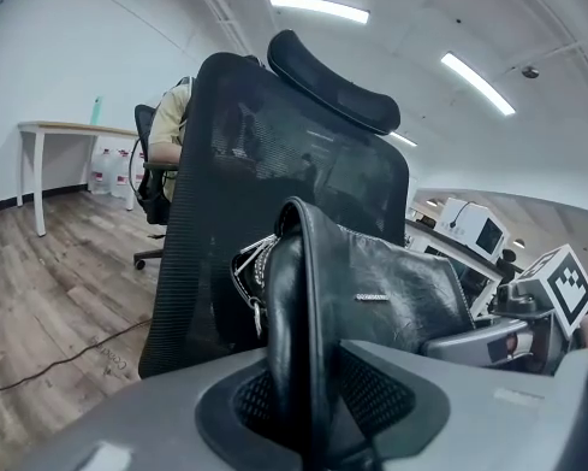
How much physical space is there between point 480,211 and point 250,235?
115.8 cm

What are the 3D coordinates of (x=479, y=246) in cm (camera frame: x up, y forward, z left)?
(-3.0, 70.8, -101.6)

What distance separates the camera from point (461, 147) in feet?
11.344

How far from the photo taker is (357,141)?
1.245 feet

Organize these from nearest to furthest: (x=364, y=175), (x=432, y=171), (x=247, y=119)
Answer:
(x=247, y=119) → (x=364, y=175) → (x=432, y=171)

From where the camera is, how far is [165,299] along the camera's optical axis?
16.9cm

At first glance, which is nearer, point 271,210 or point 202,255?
point 202,255

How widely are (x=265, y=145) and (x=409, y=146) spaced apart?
575.4 centimetres

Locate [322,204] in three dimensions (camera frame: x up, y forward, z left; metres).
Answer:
(0.052, 0.295, -0.047)

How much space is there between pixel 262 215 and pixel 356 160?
0.248m

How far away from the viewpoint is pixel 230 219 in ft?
0.716

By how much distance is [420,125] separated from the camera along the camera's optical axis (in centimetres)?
375.6

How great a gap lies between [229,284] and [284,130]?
253mm

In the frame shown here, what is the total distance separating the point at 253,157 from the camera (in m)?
0.250

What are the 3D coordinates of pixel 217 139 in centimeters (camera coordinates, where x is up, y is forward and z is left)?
(12.9, 22.7, 10.4)

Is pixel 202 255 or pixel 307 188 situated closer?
pixel 202 255

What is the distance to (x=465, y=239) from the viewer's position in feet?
2.444

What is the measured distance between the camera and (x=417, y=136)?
13.280 feet

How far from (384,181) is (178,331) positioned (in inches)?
18.39

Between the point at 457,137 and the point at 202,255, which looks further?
the point at 457,137

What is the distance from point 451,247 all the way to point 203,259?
39.43 inches

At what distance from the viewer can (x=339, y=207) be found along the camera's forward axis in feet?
1.019

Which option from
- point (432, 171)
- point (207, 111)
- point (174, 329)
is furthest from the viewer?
point (432, 171)
